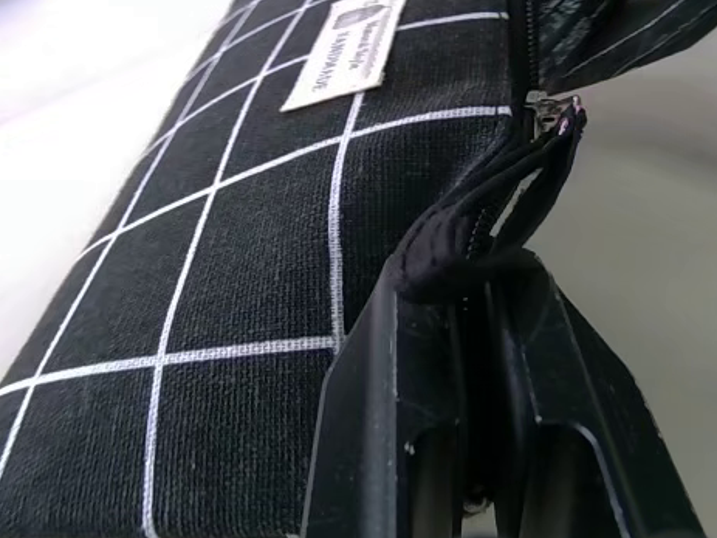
Operator: Which is nearer to us in this shot, the spot at pixel (x=341, y=205) or the spot at pixel (x=13, y=115)?
Robot: the spot at pixel (x=341, y=205)
Operator: How far from the camera would you say the spot at pixel (x=298, y=234) is in centimeters?
Robot: 12.2 centimetres
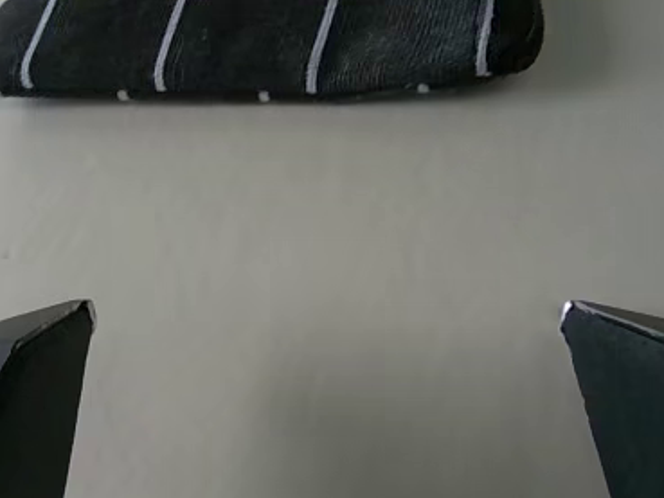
Operator: Which is nearer to us in this shot, the spot at pixel (x=349, y=40) or the spot at pixel (x=547, y=328)?
Robot: the spot at pixel (x=547, y=328)
Operator: How far from the camera would you say the spot at pixel (x=303, y=94) is in centimeters?
Robot: 15.0 centimetres
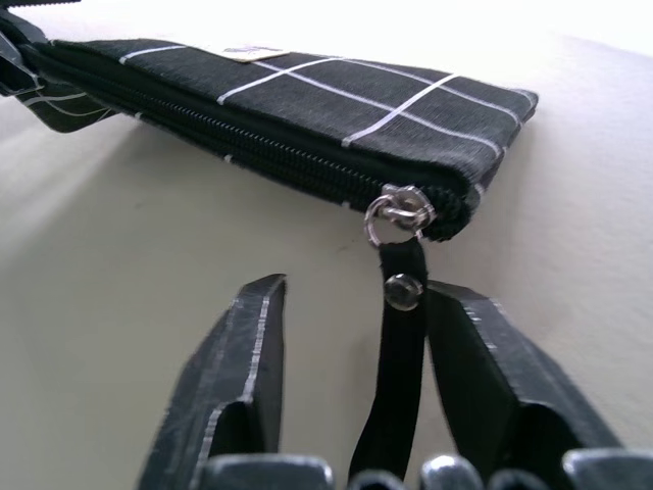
Operator: Which is nearer to us in this shot, the spot at pixel (x=86, y=151) or the spot at pixel (x=618, y=252)?
Robot: the spot at pixel (x=618, y=252)
Operator: How far from the camera would you say the spot at pixel (x=438, y=223) is in centimeters?
Robot: 8.7 centimetres
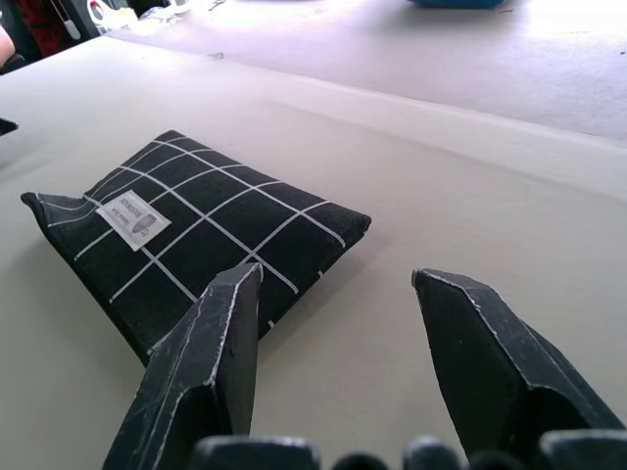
Operator: Which is nearer to us in this shot, the spot at pixel (x=98, y=238) or the spot at pixel (x=167, y=155)?
Robot: the spot at pixel (x=98, y=238)
Operator: How far from the camera would you say the spot at pixel (x=437, y=107) is in centimeters?
Robot: 28.1 centimetres
